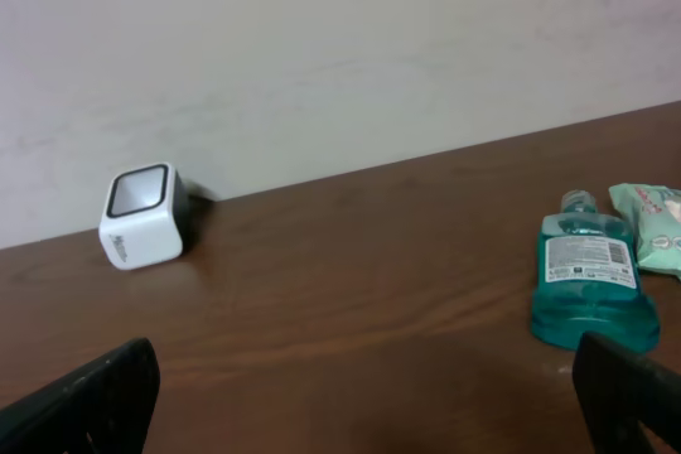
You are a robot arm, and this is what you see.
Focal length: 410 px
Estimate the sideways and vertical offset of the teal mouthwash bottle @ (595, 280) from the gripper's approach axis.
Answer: 6.6 inches right; 3.3 inches down
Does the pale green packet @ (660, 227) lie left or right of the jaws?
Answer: right
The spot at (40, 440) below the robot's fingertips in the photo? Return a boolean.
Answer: true
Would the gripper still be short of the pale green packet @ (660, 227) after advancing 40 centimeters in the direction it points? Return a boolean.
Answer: false
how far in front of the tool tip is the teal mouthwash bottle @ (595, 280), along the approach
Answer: roughly 6.9 inches
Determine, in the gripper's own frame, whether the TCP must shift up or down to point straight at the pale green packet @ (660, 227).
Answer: down
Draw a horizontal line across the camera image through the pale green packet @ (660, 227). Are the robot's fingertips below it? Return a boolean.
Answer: true
